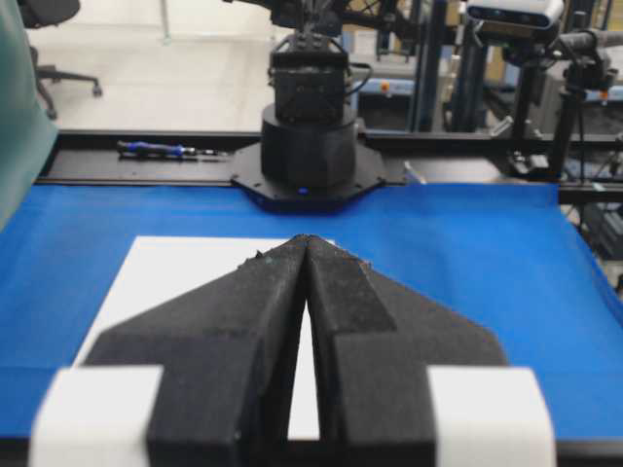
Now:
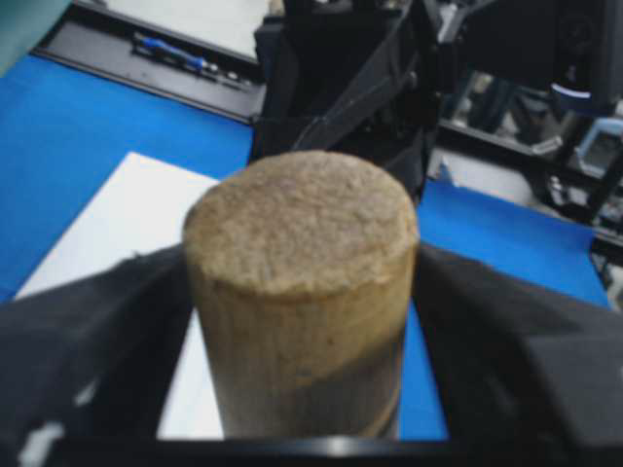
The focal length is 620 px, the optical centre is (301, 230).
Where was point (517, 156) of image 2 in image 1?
[475, 143]
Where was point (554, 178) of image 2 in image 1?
[516, 152]
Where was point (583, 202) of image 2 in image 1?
[545, 165]
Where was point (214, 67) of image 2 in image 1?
[192, 149]
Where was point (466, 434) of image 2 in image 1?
on the gripper
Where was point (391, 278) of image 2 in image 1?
moved
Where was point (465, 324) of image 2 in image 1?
on the gripper
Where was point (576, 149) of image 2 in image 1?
[527, 121]
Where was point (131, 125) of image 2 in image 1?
[133, 216]
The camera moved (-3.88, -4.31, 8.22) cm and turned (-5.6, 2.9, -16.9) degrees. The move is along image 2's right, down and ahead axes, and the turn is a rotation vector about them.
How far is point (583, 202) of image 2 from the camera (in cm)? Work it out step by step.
Same point in image 1: (545, 165)
Lens distortion: small
With the camera's turn undone = (545, 165) rotated by (5.6, -2.9, 16.9) degrees = (529, 175)
Disparity in x = 529 - 583 = -54 px
Pixels from centre = 529 - 301 = 228 px
Depth = (focal length × move right - pixels from centre × move ahead) / disparity = (620 × (-3.88) - 228 × 8.22) / (-54) = (-2405.6 - 1874.16) / (-54) = -4279.76 / (-54) = 79.3 cm
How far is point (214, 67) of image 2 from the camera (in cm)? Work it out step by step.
Same point in image 1: (192, 149)
Lens distortion: small
With the camera's turn undone = (192, 149) rotated by (5.6, -2.9, 16.9) degrees = (195, 52)
Disparity in x = 195 - 214 = -19 px
Pixels from centre = 195 - 301 = -106 px
Depth = (focal length × move right - pixels from centre × move ahead) / disparity = (620 × (-3.88) - (-106) × 8.22) / (-19) = (-2405.6 - (-871.32)) / (-19) = -1534.28 / (-19) = 80.8 cm
